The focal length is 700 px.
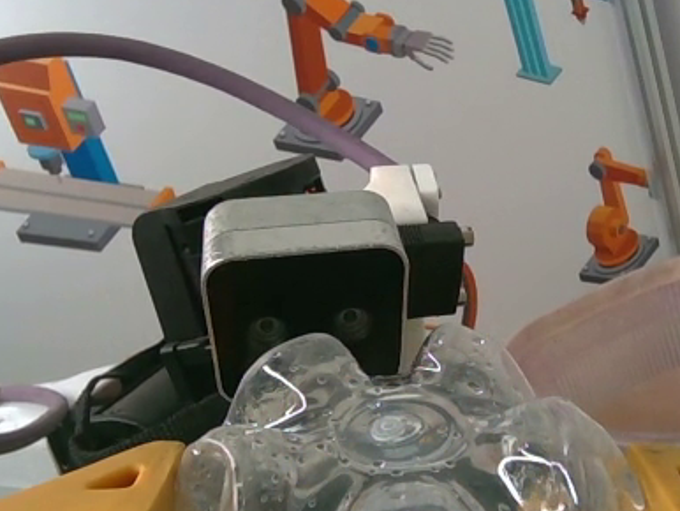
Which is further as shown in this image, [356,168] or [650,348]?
[356,168]

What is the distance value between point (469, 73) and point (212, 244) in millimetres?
690

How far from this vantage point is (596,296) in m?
0.595

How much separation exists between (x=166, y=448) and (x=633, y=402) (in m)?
0.607

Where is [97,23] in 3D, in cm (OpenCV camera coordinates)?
(-23.1, -22.3, 68.0)

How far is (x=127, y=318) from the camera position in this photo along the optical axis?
0.740m

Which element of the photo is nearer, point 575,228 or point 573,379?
point 573,379

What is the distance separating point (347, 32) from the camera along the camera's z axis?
739 millimetres

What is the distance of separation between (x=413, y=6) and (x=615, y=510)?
29.19 inches

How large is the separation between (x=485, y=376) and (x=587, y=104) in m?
0.810

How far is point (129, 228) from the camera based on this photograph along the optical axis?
72.5 cm

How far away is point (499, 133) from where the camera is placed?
0.803 meters

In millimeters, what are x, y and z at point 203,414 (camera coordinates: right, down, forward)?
(-49, 58, 262)

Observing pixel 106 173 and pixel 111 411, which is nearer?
pixel 111 411

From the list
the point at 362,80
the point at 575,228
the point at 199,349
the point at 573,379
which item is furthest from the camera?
the point at 575,228

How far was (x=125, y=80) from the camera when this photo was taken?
27.52 inches

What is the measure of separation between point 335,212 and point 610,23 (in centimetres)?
79.2

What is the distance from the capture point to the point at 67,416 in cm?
29.8

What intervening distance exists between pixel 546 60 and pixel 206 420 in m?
0.683

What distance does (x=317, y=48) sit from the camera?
735 mm

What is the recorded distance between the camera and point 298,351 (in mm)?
110

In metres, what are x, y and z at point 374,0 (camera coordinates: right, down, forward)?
(0.038, -0.276, 0.740)

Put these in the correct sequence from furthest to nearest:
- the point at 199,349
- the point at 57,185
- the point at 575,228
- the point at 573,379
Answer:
the point at 575,228, the point at 57,185, the point at 573,379, the point at 199,349
